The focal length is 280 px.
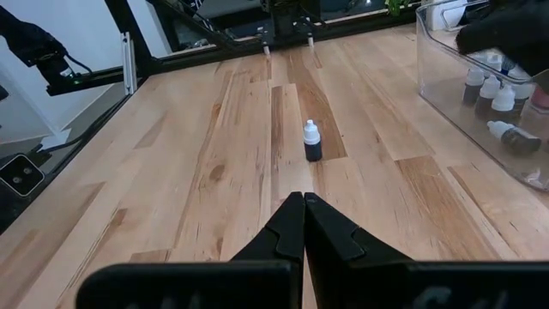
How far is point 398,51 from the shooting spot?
20.85 inches

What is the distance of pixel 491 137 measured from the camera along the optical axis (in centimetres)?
28.0

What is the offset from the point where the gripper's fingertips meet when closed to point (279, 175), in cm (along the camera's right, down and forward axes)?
(-0.5, 0.4, 20.4)

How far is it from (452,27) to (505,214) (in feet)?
0.767

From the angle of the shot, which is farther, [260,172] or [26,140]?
[26,140]

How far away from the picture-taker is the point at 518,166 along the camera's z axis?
0.256 m

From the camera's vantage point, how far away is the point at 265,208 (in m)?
0.278

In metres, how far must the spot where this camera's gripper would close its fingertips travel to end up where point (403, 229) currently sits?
0.159

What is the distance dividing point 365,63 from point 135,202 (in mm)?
442

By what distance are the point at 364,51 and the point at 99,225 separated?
0.533 metres

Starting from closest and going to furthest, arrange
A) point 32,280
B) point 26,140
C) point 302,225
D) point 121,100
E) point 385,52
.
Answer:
point 302,225, point 32,280, point 385,52, point 121,100, point 26,140

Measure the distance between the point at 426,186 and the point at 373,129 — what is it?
0.109m

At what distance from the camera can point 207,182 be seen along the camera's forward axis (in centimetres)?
32.8

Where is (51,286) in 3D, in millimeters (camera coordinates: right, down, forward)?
(-199, 117, 249)

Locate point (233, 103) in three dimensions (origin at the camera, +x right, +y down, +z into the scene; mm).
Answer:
(-70, -91, 490)

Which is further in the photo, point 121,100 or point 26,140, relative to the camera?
point 26,140

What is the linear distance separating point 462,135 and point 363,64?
25.3 centimetres

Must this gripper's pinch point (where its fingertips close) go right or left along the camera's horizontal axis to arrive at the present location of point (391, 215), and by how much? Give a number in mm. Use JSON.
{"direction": "right", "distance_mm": 91}

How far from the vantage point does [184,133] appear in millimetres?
437

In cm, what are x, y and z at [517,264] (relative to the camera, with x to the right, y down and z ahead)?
(3.1, 1.4, 3.6)

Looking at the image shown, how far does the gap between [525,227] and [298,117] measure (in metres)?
0.274

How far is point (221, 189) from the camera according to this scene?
0.313m

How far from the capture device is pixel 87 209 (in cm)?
32.9

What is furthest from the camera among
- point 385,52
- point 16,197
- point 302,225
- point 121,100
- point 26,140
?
point 26,140

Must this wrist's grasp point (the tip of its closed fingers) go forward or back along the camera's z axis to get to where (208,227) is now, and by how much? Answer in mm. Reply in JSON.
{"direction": "forward", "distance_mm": 163}

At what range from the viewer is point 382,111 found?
0.376 metres

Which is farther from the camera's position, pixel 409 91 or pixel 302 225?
pixel 409 91
